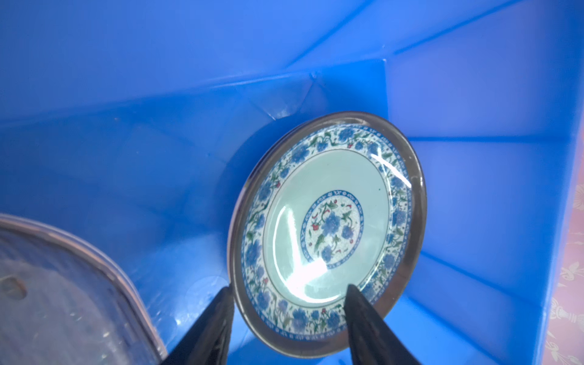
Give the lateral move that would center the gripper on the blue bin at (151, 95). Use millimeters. Close to 63 millimeters left.
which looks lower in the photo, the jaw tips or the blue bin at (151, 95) In the photo, the jaw tips appear lower than the blue bin at (151, 95).
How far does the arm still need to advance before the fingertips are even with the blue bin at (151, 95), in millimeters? Around 37 millimeters to go.
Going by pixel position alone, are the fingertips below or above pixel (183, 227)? In the camera image, the fingertips are below pixel (183, 227).
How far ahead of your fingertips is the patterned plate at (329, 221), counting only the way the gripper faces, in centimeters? Roughly 5.2 centimeters ahead of the tips.
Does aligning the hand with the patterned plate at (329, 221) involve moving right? yes
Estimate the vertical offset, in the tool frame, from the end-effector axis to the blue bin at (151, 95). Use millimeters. Go 78 millimeters up.
